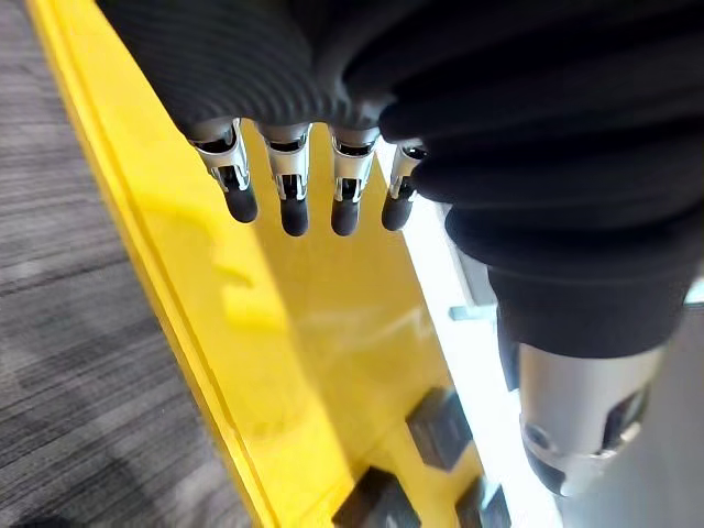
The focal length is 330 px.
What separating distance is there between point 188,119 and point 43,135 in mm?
638

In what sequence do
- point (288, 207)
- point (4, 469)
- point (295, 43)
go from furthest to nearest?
point (4, 469), point (288, 207), point (295, 43)

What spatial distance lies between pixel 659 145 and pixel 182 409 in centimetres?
68.3

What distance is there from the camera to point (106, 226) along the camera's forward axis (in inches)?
21.39

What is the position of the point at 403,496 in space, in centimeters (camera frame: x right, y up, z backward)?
(6.4, -32.9, -49.9)

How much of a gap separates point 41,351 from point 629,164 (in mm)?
662

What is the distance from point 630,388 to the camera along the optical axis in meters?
0.093

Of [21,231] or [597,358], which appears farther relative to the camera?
[21,231]

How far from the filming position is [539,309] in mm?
70

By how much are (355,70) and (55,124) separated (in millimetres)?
687

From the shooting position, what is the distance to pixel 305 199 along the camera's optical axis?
193mm

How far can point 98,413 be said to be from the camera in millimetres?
505

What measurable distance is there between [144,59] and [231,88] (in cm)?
1.6

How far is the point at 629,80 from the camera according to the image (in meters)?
0.039

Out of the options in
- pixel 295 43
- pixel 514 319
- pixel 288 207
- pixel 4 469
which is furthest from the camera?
pixel 4 469

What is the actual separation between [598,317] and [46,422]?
0.661 metres

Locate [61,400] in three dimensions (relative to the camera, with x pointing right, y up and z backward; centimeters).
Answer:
(-42.9, -18.0, -47.9)

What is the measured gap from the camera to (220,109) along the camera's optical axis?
0.080m

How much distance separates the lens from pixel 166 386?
1.861 feet

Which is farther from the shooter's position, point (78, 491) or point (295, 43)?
point (78, 491)

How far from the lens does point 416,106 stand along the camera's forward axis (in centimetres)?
6.2

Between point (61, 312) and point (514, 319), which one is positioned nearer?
point (514, 319)

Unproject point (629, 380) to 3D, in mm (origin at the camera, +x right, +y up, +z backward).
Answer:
(73, -28, -90)
